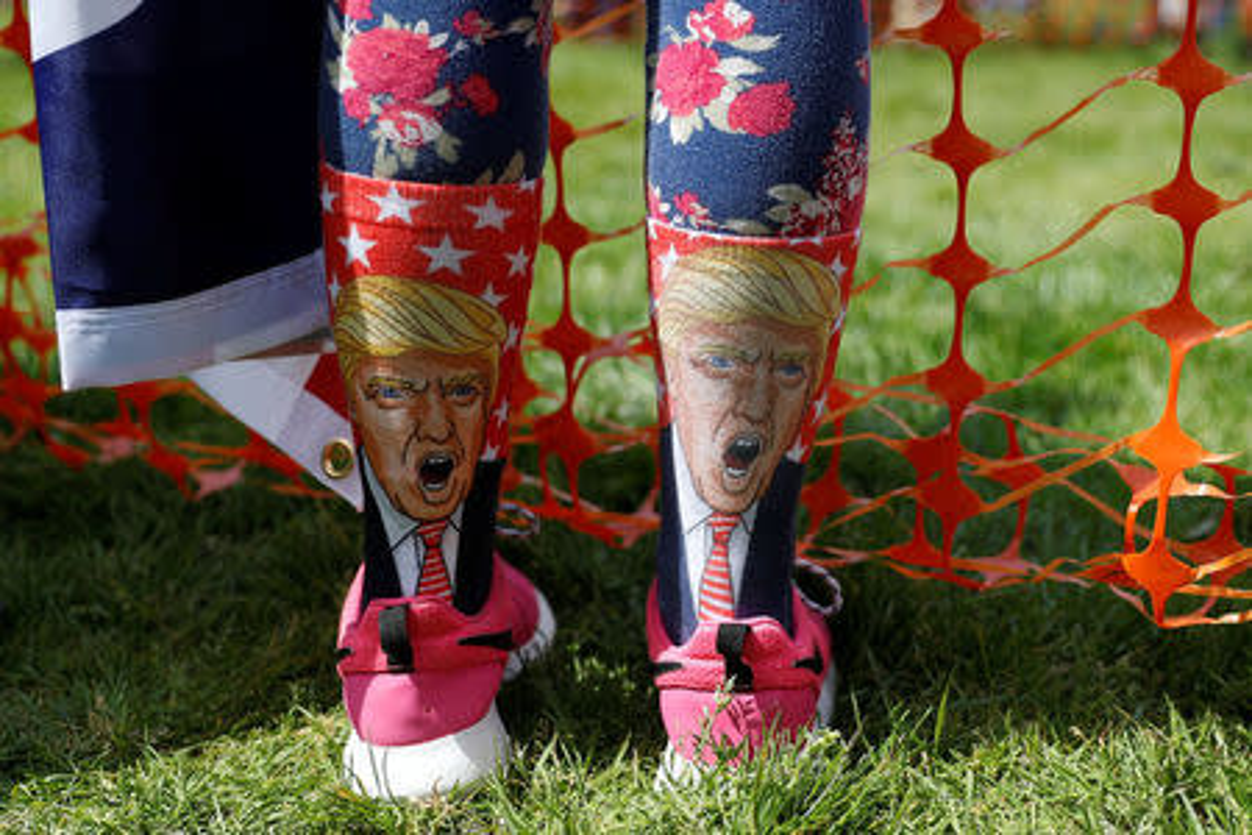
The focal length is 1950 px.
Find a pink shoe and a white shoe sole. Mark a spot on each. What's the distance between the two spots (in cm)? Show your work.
Pink shoe: pixel (432, 683), depth ≈ 95.3 cm
White shoe sole: pixel (446, 750), depth ≈ 95.2 cm
Offset in the image plane ≈ 3.3 cm
Depth offset = 95.3 - 95.2 = 0.1 cm
Distance = √(offset in the image plane² + depth offset²) = √(3.3² + 0.1²) = 3.3 cm
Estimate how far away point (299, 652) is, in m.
1.096
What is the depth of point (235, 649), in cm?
110.3
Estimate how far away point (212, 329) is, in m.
0.944
